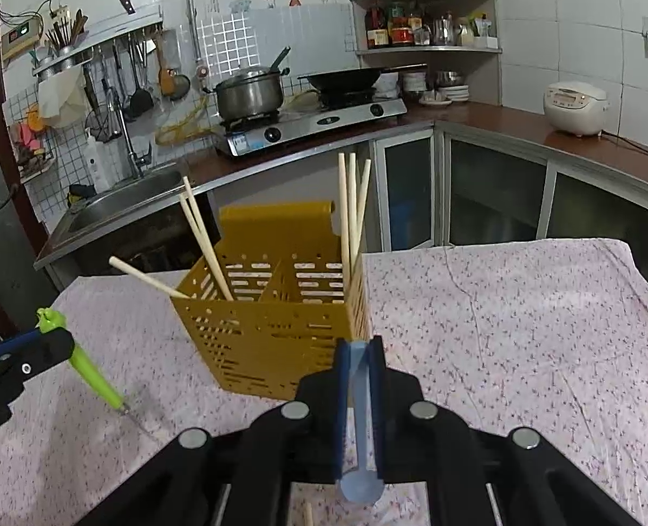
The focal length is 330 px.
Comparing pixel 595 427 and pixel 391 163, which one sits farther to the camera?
pixel 391 163

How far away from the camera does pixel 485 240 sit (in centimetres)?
129.6

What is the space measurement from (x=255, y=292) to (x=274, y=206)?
9.5 cm

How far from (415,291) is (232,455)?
1.186 feet

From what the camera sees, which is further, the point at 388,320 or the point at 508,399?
the point at 388,320

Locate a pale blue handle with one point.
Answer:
(358,423)

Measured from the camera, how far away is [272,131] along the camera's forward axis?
39.83 inches

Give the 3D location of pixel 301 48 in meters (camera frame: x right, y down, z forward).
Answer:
(-0.131, -1.032, 1.373)

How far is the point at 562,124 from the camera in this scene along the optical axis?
35.38 inches

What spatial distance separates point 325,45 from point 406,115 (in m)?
0.598

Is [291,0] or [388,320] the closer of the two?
[388,320]

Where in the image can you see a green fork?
(93, 374)

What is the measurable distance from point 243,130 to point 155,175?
0.419 metres

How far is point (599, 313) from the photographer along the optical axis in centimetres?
30.4

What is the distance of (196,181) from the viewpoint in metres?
0.945

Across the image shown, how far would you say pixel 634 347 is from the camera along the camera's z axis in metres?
0.245

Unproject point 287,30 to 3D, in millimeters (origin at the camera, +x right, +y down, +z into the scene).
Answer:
(-202, -1094, 1293)

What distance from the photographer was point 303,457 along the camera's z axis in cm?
6.4

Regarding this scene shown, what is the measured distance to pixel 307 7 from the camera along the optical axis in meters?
1.271
